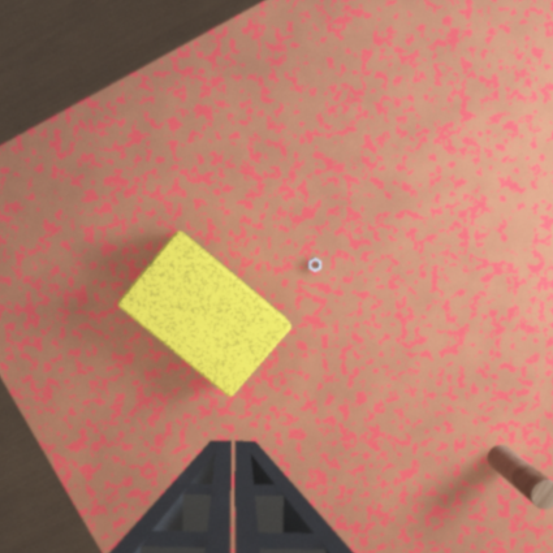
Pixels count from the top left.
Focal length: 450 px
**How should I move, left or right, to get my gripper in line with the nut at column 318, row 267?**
Right

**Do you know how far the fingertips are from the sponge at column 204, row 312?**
Around 222mm

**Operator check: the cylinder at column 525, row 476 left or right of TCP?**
Right

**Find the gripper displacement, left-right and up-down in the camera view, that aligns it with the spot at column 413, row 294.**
142mm to the right; 4mm up

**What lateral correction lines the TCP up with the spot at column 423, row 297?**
150mm to the right

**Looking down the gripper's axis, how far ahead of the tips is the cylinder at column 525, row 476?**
Around 217mm

